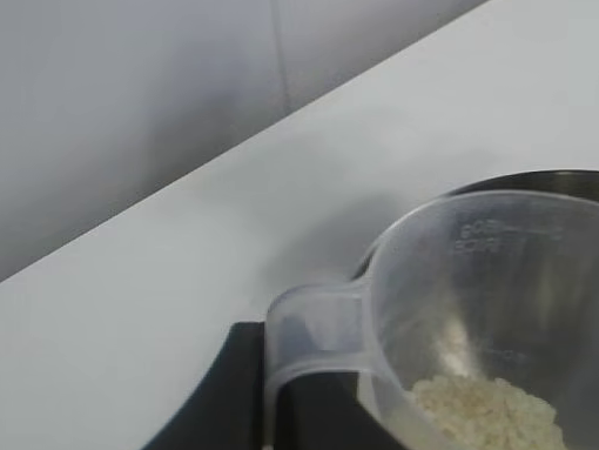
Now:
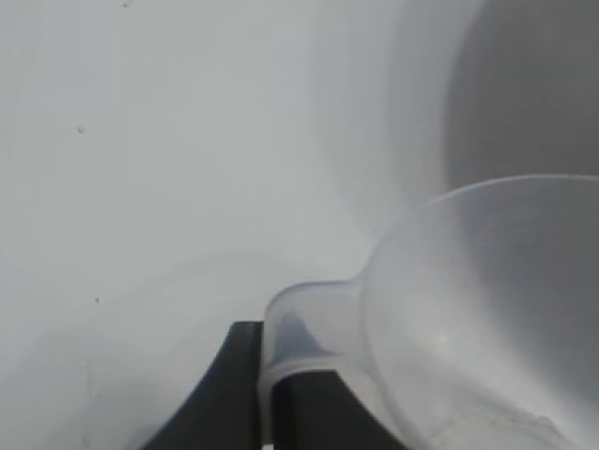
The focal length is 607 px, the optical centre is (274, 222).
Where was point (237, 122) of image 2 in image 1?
[146, 413]
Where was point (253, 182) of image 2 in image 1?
out of view
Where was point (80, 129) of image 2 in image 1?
[57, 409]
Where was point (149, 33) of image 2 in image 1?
[111, 350]
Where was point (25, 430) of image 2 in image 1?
out of view
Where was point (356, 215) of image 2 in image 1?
out of view
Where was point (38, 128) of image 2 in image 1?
[33, 406]
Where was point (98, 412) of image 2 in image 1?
out of view
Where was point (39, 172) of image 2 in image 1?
[26, 435]
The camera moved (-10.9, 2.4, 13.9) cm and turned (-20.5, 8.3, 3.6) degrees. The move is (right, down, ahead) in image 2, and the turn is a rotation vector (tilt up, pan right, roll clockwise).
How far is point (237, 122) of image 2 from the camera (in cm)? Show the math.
Match in image 1: (146, 413)
Lens distortion: small
With the camera's turn undone = (146, 413) rotated by (20.5, -8.3, -3.6) degrees = (64, 203)
Shift in x = 64 - 237 = -173 px
Pixels from centre = 64 - 274 = -210 px
Depth = (focal length * move right - pixels from centre * move ahead) / shift = (607 * (-10.9) - (-210) * 13.9) / (-173) = (-6616.3 - (-2919)) / (-173) = -3697.3 / (-173) = 21.4 cm
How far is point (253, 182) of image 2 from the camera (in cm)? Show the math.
Match in image 1: out of view, so can't triangulate
Estimated depth ~ 20.8 cm
